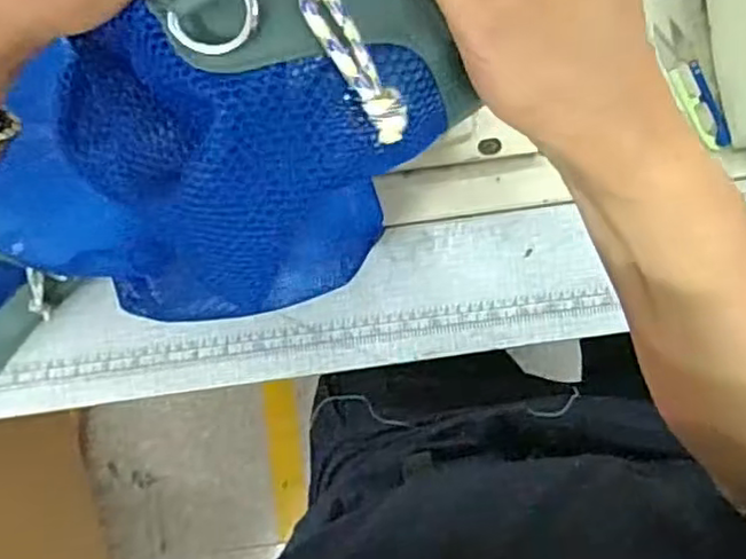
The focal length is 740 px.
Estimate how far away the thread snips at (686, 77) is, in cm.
63.5
